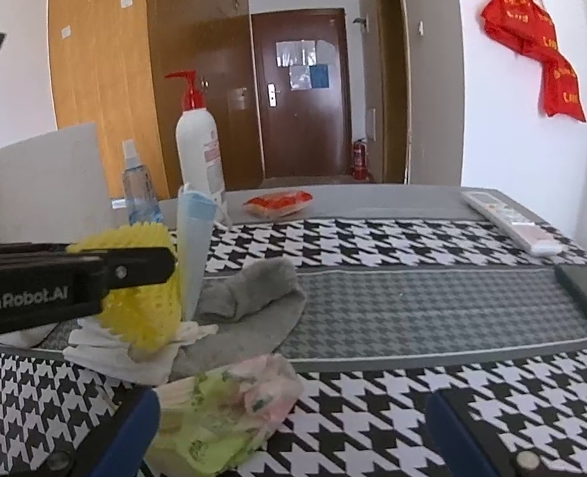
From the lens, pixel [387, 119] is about 255.3 cm away.
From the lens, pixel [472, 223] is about 37.0 cm away.
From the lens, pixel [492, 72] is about 104.0 cm away.
